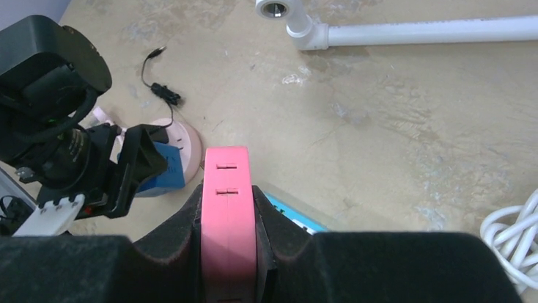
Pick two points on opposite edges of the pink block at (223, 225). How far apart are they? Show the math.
Physical size ≈ 1.6 cm
Endpoints: (201, 225), (254, 225)
Size in pixels = 254 - 201 = 53 px
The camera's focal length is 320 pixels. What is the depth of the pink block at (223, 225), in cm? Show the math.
Depth = focal length · physical size / size in pixels = 320 · 1.6 / 53 = 9.7 cm
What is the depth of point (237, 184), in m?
0.111
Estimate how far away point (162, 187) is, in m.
0.396
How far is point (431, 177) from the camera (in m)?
0.350
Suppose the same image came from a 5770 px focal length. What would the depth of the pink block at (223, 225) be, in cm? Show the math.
Depth = focal length · physical size / size in pixels = 5770 · 1.6 / 53 = 174.2 cm
